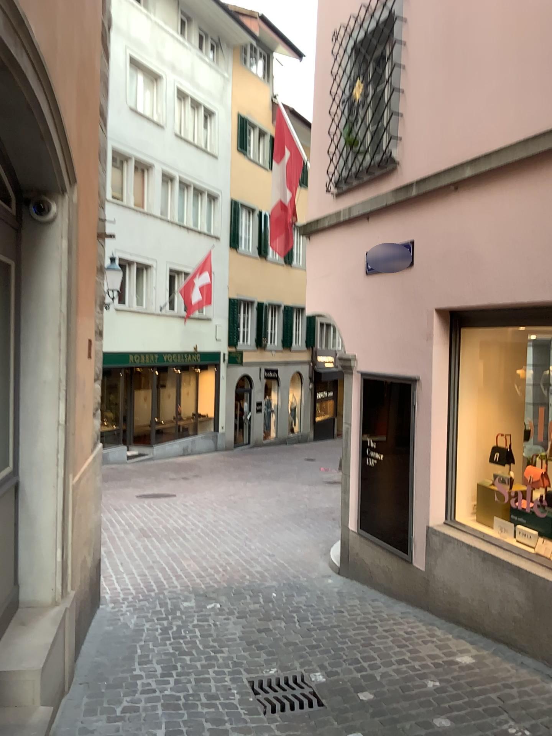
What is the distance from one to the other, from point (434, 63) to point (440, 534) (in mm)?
3745

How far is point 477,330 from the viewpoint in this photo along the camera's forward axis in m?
4.66

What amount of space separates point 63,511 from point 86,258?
1.47 m

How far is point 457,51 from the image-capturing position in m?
4.64

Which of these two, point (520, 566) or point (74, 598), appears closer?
point (74, 598)

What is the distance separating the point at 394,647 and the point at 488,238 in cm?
291

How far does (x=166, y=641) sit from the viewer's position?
4312 millimetres

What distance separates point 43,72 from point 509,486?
394cm

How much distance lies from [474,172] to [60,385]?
316 centimetres

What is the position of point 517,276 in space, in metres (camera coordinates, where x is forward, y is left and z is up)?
(4.12, -1.61, 0.60)

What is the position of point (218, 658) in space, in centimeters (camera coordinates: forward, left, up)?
(406, 39, -193)

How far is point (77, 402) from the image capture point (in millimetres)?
3648

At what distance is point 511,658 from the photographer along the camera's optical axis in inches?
156

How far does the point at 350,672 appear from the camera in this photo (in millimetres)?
3861

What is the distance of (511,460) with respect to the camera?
4516 mm

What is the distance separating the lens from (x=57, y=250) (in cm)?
343

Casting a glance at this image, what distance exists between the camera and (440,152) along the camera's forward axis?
15.8ft

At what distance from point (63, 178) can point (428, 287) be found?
2938 millimetres

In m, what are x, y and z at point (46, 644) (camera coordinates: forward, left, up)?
(3.02, 1.14, -1.37)
